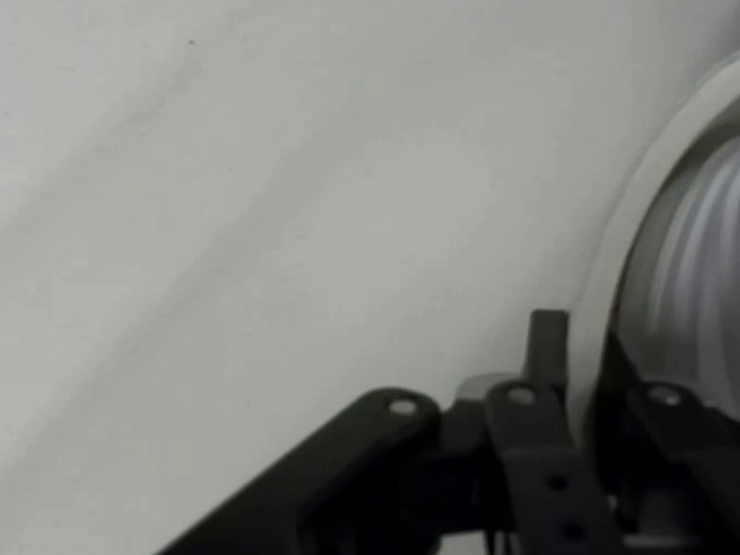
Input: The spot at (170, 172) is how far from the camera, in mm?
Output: 220 millimeters
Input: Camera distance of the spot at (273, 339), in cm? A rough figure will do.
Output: 23 centimeters
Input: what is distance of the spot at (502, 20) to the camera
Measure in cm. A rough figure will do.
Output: 26 centimeters
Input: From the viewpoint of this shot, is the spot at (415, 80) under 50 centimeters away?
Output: yep
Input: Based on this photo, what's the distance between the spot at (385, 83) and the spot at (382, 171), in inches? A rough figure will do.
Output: 1 inch
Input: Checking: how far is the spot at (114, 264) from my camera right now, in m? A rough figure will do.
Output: 0.22 meters
